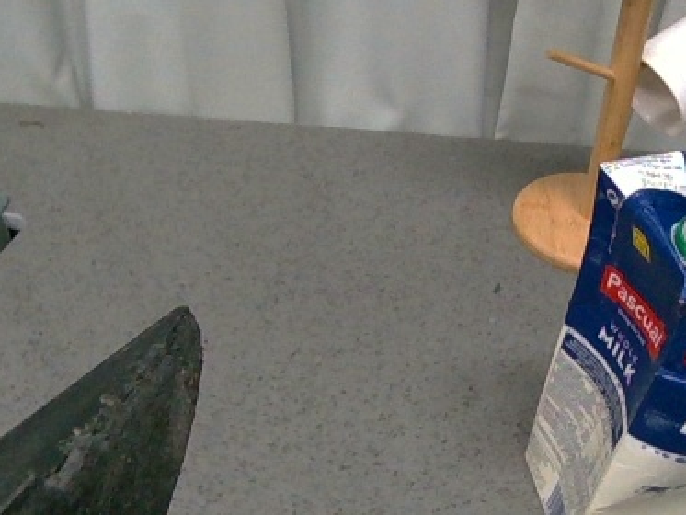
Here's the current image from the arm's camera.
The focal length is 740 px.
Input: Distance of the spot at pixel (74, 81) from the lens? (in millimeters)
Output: Its depth is about 748 mm.
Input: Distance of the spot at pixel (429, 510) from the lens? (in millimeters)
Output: Its depth is about 391 mm.
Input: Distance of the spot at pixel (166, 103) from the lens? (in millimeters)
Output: Its depth is about 734 mm.
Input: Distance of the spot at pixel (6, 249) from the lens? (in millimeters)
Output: Its depth is about 578 mm.
